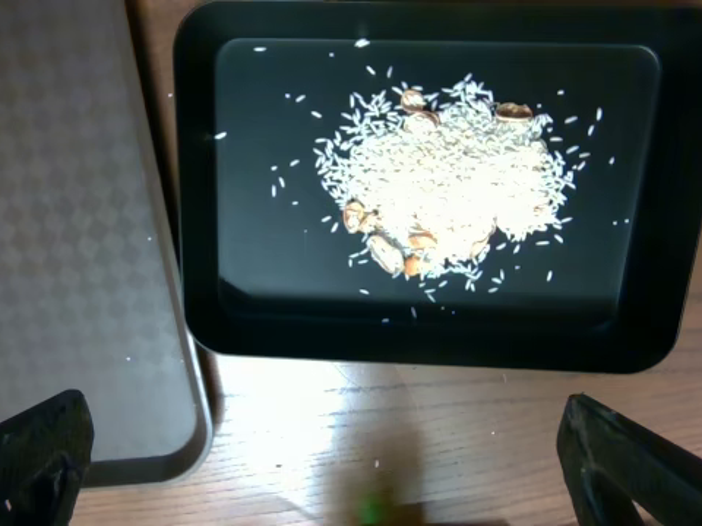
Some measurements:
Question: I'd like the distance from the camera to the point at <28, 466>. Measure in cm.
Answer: 7.7 cm

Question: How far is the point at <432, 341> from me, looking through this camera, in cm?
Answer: 29.7 cm

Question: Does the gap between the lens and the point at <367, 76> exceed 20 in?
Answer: no

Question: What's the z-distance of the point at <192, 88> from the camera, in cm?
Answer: 25.3 cm

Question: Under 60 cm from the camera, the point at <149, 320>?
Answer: yes

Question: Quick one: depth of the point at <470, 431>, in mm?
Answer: 327 mm

